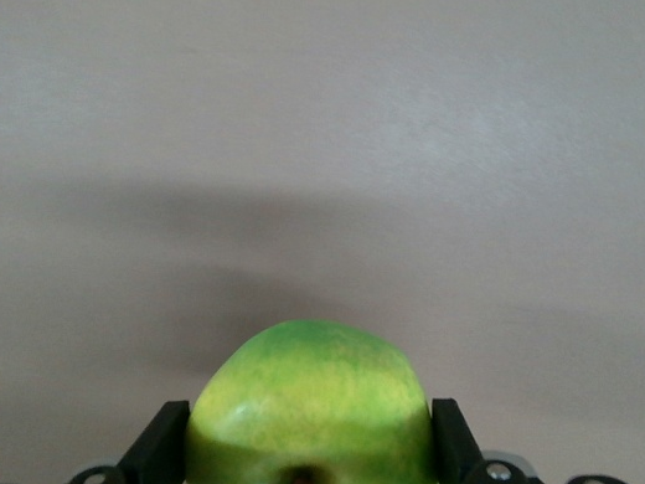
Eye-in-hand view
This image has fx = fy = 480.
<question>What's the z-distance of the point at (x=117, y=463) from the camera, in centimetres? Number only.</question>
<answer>11.9</answer>
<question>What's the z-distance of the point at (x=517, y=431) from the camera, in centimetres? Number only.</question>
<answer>33.2</answer>
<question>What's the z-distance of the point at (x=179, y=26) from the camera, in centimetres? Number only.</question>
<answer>31.2</answer>
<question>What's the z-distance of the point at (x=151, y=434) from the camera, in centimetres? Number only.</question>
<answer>13.1</answer>
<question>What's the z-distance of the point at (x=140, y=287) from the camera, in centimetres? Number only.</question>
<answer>33.9</answer>
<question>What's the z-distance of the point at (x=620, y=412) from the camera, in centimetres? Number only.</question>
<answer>32.5</answer>
